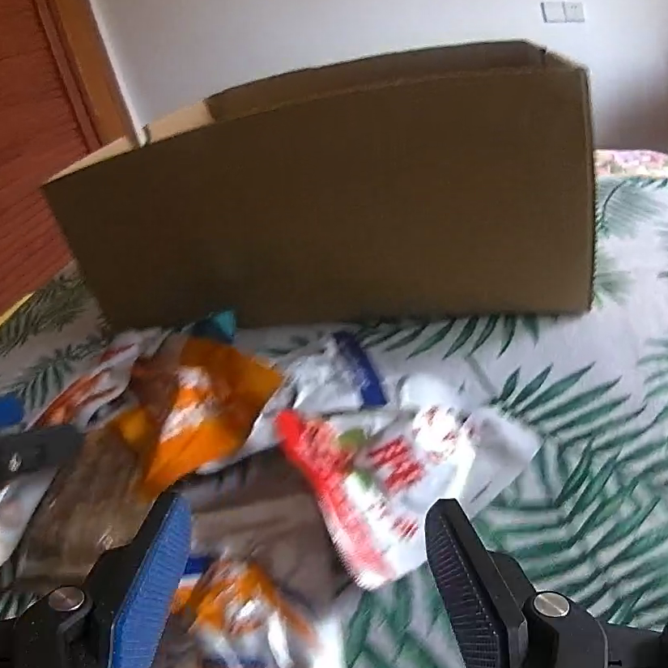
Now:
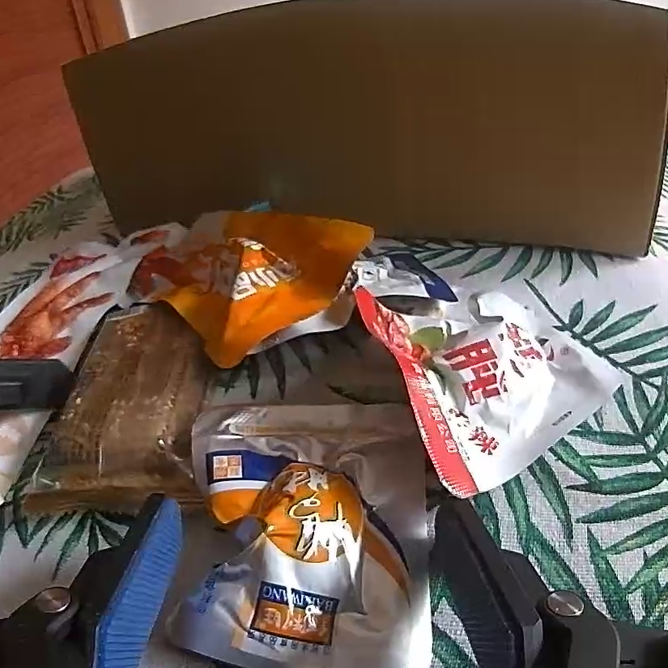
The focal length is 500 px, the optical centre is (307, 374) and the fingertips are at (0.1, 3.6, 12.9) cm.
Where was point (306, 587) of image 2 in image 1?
[236, 655]
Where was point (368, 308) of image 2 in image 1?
[290, 428]
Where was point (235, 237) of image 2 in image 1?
[182, 367]
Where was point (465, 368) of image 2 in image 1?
[384, 465]
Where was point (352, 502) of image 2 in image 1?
[268, 583]
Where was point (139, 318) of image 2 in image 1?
[100, 434]
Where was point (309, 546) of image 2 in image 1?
[234, 624]
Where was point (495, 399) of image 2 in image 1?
[415, 486]
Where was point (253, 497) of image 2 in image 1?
[189, 591]
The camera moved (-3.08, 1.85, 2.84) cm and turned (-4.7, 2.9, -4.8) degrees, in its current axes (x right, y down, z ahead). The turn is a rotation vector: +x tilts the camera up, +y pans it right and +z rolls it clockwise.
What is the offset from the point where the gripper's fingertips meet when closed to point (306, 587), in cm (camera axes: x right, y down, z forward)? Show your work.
Match in image 1: (236, 655)
Lens distortion: too large to triangulate
Depth ~ 10.5 cm
Right of the camera ~ 0.0 cm
Down from the camera ~ 4.8 cm
Offset = (right, down, depth) - fingertips = (0.0, 4.8, 10.5) - (0.1, 3.6, 12.9) = (-0.1, 1.2, -2.4) cm
If I closed now, would that point be between the fingertips? maybe
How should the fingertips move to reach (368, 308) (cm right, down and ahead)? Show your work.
Match in image 1: (290, 428)
Lens distortion: small
With the camera's turn undone = (290, 428) rotated by (4.7, -2.9, 4.8) degrees = (262, 384)
Parallax in x = 262 - 368 = -106 px
Pixels from centre = 262 - 307 = -45 px
Depth = (focal length * move right - pixels from centre * move ahead) / parallax = (500 * (-3.08) - (-45) * 2.84) / (-106) = (-1540 - (-127.8)) / (-106) = -1412.2 / (-106) = 13.3 cm
Right of the camera = (x - centre x) * depth / focal length = (368 - 307) * 13.3 / 500 = 1.6 cm
Down from the camera = (y - centre y) * depth / focal length = (308 - 374) * 13.3 / 500 = -1.8 cm
Offset = (right, down, depth) - fingertips = (1.6, -1.8, 13.3) - (0.1, 3.6, 12.9) = (1.5, -5.4, 0.4) cm
If I closed now, would that point be between the fingertips? no
